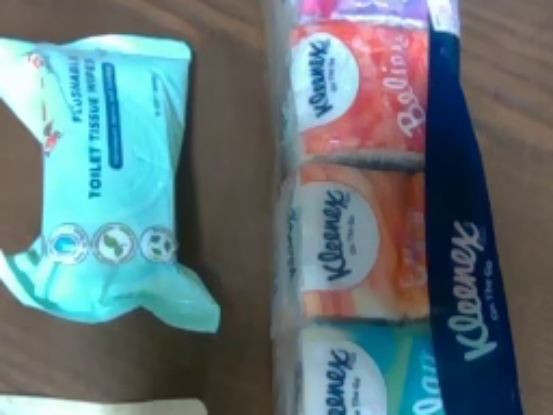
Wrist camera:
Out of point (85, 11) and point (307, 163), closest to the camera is point (307, 163).
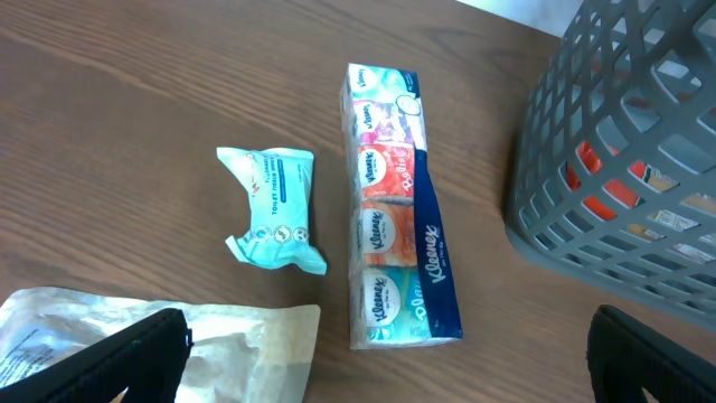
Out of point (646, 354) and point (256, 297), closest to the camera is point (646, 354).
